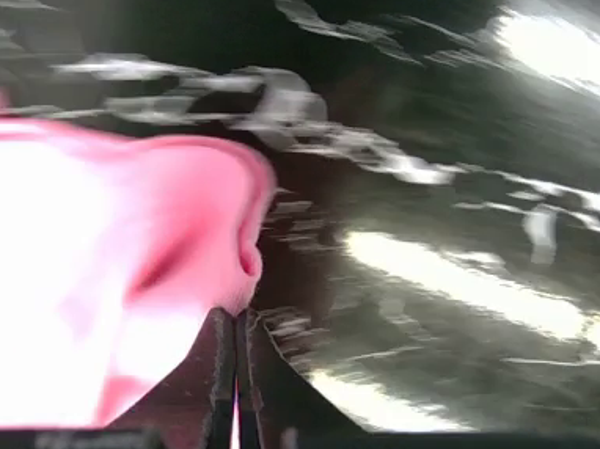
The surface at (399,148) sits 0.233 meters from the camera.
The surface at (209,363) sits 0.107 meters from the camera.
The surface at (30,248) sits 0.263 meters from the camera.
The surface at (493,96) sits 0.218 meters from the camera.
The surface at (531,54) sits 0.210 meters from the camera.
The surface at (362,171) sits 0.240 meters from the camera.
